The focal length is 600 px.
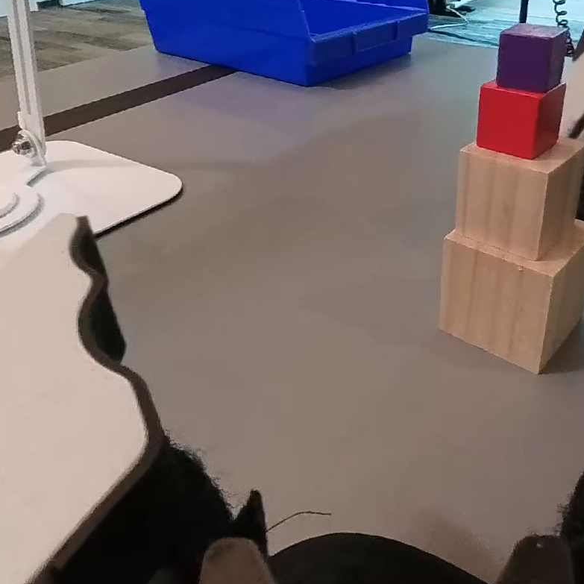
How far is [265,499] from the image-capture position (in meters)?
0.217

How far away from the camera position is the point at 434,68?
0.643m

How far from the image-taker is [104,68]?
0.705 m

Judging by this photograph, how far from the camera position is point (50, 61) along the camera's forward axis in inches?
137.69

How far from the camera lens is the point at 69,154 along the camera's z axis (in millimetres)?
484

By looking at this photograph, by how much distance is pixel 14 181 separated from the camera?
43.7cm

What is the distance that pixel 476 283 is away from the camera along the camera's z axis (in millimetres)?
248

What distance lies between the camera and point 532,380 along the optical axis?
24.5cm

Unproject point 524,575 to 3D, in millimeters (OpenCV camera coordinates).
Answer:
(23, 27, 58)

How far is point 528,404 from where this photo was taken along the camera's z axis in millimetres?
236

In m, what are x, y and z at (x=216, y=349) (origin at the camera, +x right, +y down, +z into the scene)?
(-0.030, 0.023, 0.284)
